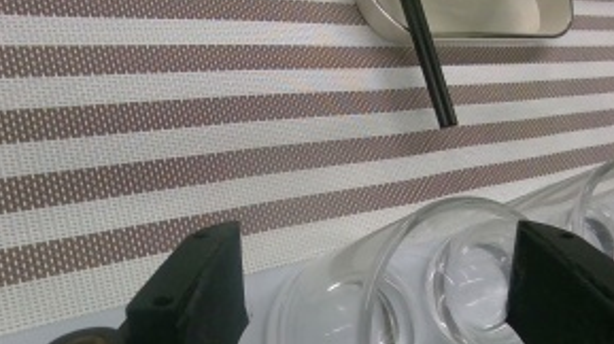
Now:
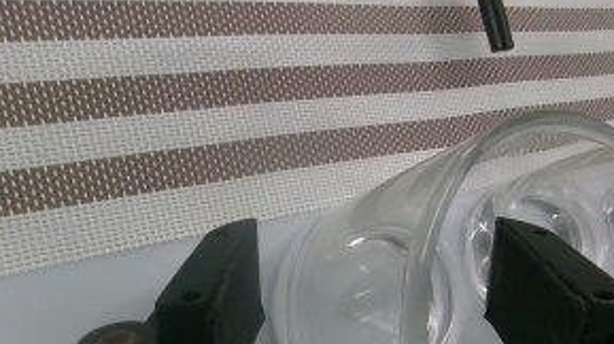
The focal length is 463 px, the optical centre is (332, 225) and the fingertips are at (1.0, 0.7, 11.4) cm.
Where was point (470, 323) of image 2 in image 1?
out of view
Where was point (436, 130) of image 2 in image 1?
[398, 191]
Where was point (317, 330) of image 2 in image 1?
out of view
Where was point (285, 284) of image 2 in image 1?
[276, 324]
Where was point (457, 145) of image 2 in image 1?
[419, 203]
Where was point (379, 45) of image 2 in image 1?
[348, 124]
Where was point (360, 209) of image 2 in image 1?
[338, 259]
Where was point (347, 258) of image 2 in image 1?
[326, 300]
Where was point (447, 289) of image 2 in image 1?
[409, 325]
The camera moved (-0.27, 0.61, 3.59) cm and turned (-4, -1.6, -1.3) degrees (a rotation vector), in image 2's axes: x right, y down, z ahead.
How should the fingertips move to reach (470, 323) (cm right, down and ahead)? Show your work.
In image 1: out of view, so can't triangulate
Depth ~ 17.3 cm
Right of the camera = (x - centre x) * depth / focal length = (470 - 332) * 17.3 / 463 = 5.2 cm
Down from the camera = (y - centre y) * depth / focal length = (323 - 225) * 17.3 / 463 = 3.7 cm
Offset = (right, down, depth) - fingertips = (5.2, 3.7, 17.3) - (1.0, 0.7, 11.4) = (4.2, 3.0, 5.9) cm
Between the fingers? no
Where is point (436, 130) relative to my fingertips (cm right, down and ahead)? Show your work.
In image 1: (398, 191)
Lens distortion: small
Corrected for the turn = (398, 191) rotated by (4, 1.6, 1.3) degrees = (413, 160)
Shift in y = 160 - 130 = 30 px
Pixels from centre = 160 - 225 = -65 px
Depth = (focal length * move down - pixels from centre * move ahead) / shift = (463 * 0.61 - (-65) * 3.59) / 30 = (282.43 - (-233.35)) / 30 = 515.78 / 30 = 17.2 cm
Right of the camera = (x - centre x) * depth / focal length = (436 - 332) * 17.2 / 463 = 3.9 cm
Down from the camera = (y - centre y) * depth / focal length = (130 - 225) * 17.2 / 463 = -3.5 cm
Offset = (right, down, depth) - fingertips = (3.9, -3.5, 17.2) - (1.0, 0.7, 11.4) = (2.9, -4.2, 5.8) cm
Between the fingers? no
